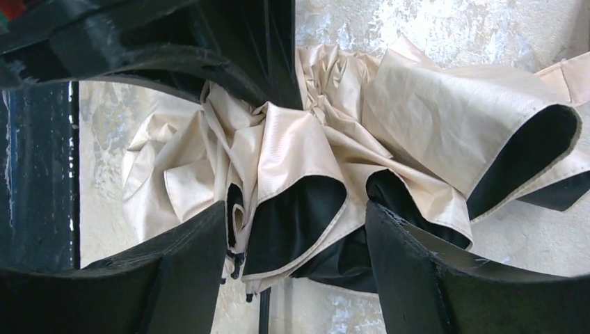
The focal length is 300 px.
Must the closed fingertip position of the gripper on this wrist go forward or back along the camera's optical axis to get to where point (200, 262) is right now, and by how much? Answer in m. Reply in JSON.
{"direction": "back", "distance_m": 0.046}

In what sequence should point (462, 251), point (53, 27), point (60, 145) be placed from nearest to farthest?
point (53, 27) < point (462, 251) < point (60, 145)

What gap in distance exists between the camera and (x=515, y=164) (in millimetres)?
125

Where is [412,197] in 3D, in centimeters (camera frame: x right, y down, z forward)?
(5.1, 1.2, 13.7)

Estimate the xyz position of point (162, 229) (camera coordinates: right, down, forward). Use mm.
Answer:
(-74, 31, 161)

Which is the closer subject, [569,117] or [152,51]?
[152,51]

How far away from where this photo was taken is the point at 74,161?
25.3 cm

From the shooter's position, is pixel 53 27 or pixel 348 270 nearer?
pixel 53 27

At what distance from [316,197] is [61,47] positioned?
108 millimetres

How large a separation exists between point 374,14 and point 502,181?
5.09 inches

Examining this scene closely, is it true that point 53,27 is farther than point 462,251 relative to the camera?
No

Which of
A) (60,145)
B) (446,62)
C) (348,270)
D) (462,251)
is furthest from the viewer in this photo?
(60,145)

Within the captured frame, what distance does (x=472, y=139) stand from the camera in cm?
11.6

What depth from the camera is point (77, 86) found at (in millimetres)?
252

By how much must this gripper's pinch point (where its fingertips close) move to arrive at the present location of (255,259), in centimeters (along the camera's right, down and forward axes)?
(-2.0, 1.7, 0.0)

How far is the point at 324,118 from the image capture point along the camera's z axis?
6.87 inches

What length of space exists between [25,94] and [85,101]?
5.9cm

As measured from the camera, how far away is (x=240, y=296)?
0.741 ft

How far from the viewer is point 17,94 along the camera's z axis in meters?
0.259

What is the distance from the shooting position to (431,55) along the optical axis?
0.614ft

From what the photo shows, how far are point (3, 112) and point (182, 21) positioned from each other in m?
0.285

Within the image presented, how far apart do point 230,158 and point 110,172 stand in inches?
6.36

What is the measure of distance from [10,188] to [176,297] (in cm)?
28.3

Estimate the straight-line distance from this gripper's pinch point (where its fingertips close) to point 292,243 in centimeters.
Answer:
1.0

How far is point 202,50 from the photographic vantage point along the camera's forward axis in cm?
9.5

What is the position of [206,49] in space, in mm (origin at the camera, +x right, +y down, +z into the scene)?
(-30, -39, 96)

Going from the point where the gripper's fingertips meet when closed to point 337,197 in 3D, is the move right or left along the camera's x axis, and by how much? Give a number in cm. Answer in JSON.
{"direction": "right", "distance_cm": 2.0}
